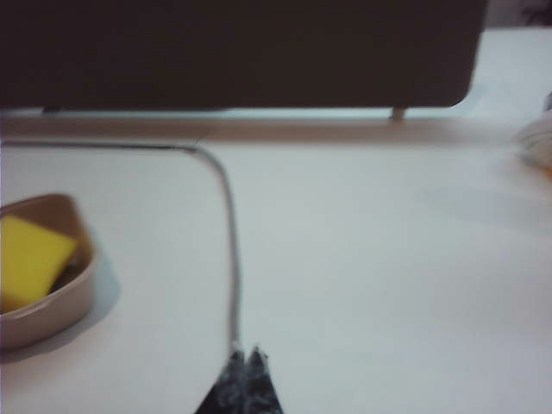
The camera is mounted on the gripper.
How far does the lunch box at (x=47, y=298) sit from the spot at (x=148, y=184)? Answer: ~27.5cm
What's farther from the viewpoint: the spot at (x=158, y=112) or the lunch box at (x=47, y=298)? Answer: the spot at (x=158, y=112)
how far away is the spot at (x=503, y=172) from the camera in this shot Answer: ~47.2cm
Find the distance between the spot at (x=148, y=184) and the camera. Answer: ~55.2cm
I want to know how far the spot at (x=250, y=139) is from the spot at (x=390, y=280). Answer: ~38.0cm
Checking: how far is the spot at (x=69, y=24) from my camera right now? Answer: ~63.6cm
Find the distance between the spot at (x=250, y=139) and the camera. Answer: ~64.7cm
